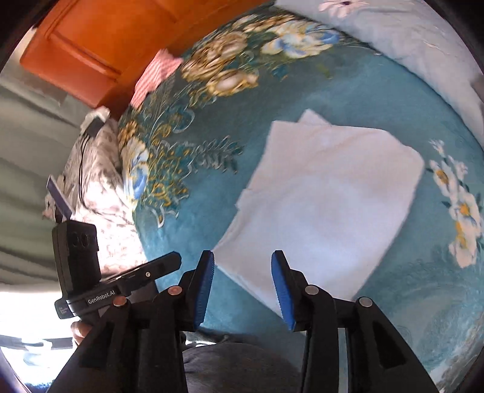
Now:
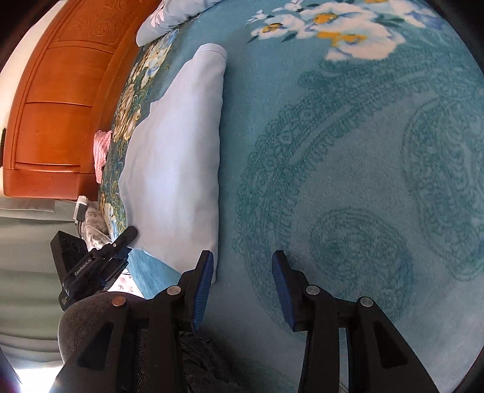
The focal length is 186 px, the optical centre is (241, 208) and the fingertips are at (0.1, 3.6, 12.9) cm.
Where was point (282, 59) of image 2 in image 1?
[436, 218]
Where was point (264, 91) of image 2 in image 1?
[419, 235]
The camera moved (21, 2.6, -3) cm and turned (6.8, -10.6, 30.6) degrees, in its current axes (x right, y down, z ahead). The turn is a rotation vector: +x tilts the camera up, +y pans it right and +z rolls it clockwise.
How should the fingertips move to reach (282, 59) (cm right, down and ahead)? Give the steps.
In image 1: (436, 218)
Lens distortion: too large to triangulate
Depth by eye ~ 12.3 cm
Right of the camera ~ 3.6 cm
Down from the camera ~ -13.2 cm
From the fingertips = (right, down, depth) - fingertips = (3.6, -13.2, 12.3) - (0.1, 3.6, 12.9) = (3.5, -16.8, -0.6) cm
Between the fingers? no
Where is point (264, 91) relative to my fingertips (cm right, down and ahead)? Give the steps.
In image 1: (419, 235)
Lens distortion: too large to triangulate
Depth by eye ~ 13.5 cm
Right of the camera ~ 2.0 cm
Down from the camera ~ -10.0 cm
From the fingertips = (right, down, depth) - fingertips = (2.0, -10.0, 13.5) - (0.1, 3.6, 12.9) = (1.9, -13.6, 0.6) cm
Between the fingers? no
